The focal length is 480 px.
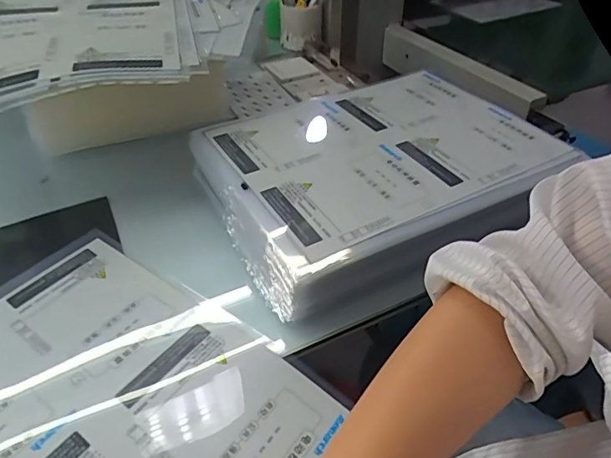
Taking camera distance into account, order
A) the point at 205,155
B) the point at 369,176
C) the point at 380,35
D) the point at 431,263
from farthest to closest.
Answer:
the point at 380,35 > the point at 205,155 > the point at 369,176 > the point at 431,263

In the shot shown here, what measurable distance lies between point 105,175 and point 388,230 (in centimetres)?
50.5

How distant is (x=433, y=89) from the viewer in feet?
2.327

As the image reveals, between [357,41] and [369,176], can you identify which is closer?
[369,176]

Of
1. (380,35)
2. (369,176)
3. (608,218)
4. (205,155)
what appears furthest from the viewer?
(380,35)

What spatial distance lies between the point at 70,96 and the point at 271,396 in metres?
0.397

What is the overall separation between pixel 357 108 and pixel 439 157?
0.158 meters

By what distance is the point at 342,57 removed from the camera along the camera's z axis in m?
0.914

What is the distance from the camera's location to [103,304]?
0.507 metres

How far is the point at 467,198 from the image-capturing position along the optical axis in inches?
20.07

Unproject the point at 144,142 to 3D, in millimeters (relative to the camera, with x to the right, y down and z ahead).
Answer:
(-262, -141, 777)

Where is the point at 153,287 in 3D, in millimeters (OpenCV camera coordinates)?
(-171, 65, 537)

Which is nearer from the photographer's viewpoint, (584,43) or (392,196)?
(392,196)

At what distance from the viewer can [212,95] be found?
28.71 inches

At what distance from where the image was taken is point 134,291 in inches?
20.85

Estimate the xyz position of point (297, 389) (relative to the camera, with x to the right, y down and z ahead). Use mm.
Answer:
(-7, 142, 424)

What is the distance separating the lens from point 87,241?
22.37 inches

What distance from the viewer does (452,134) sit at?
0.609 metres

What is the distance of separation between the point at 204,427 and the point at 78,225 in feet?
1.241

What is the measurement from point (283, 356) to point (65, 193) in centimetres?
51.9

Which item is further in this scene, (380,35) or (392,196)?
(380,35)

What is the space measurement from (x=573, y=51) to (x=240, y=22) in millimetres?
1115

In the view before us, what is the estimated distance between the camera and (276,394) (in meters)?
0.419
